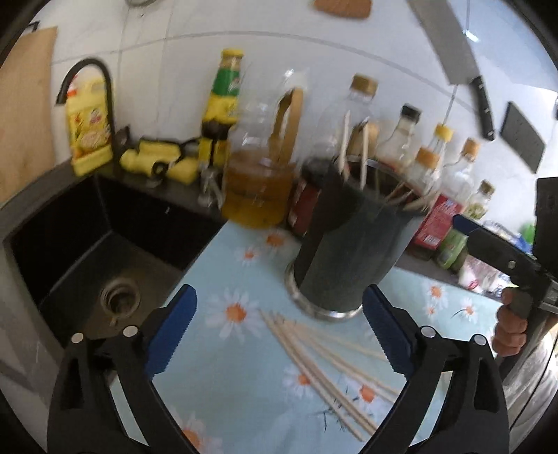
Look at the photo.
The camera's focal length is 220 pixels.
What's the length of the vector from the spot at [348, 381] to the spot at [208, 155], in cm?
39.6cm
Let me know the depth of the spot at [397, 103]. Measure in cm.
28.1cm
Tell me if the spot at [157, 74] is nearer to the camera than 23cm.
No
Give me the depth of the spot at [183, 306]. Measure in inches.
3.8in
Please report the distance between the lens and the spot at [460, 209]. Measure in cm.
28.3cm
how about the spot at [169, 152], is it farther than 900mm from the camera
No
